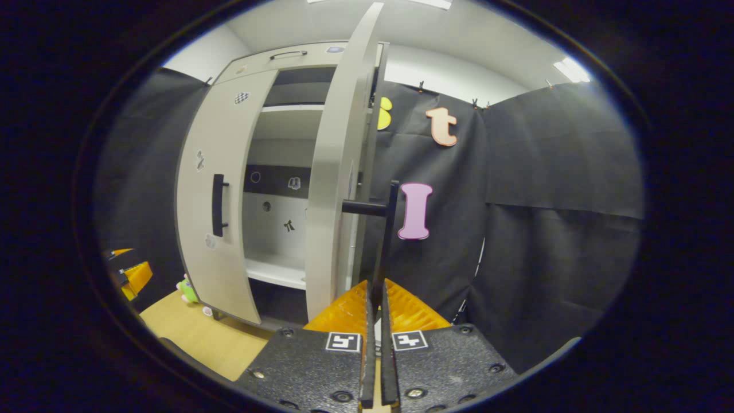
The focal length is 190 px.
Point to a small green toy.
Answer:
(186,288)

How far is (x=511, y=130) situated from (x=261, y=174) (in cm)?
124.3

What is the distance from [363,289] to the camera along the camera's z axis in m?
0.117

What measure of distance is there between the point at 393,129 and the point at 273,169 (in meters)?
0.644

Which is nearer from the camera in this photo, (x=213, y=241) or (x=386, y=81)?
(x=213, y=241)

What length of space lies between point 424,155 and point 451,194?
10.91 inches

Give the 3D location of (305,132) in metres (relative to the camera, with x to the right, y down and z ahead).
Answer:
(-0.192, -0.272, 0.495)

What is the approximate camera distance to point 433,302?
0.973 metres

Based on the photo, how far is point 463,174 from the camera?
0.901m

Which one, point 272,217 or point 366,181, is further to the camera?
point 272,217

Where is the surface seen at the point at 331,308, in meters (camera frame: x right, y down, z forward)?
(-0.021, 0.064, 0.091)

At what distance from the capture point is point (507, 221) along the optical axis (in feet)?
2.503

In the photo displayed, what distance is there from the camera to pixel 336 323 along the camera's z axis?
76mm

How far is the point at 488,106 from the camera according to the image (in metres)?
0.817

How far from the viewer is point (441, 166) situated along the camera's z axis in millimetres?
887

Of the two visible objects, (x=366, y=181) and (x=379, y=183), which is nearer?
(x=366, y=181)

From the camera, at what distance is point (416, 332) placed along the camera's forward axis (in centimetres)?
6.2

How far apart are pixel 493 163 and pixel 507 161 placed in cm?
10.5
